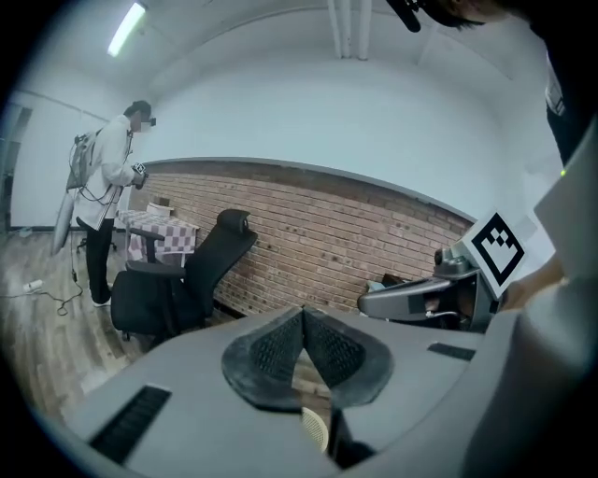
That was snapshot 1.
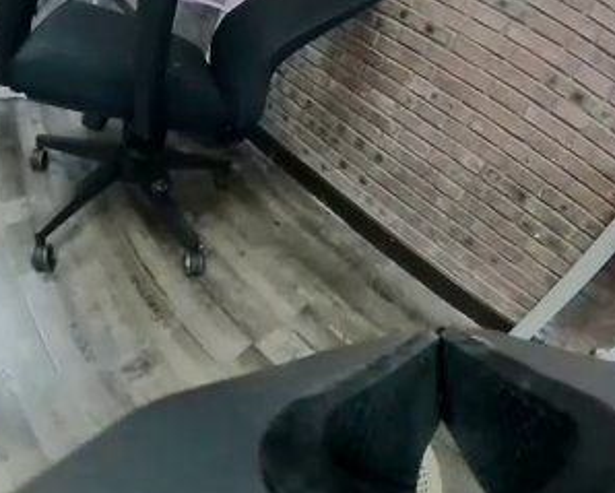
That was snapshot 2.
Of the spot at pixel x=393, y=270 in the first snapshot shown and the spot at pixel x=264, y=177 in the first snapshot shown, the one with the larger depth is the spot at pixel x=264, y=177 in the first snapshot shown.
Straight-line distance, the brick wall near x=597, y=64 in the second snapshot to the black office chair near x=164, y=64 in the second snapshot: 102.2cm.
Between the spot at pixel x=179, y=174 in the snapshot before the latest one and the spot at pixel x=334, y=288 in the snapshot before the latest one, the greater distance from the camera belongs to the spot at pixel x=179, y=174 in the snapshot before the latest one.
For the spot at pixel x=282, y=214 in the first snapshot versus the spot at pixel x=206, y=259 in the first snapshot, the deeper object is the spot at pixel x=282, y=214 in the first snapshot.
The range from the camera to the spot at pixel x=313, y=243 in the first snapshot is 102.7cm.
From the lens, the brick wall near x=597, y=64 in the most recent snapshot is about 48.4cm away.
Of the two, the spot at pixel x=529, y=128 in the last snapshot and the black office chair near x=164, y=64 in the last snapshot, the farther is the spot at pixel x=529, y=128 in the last snapshot.
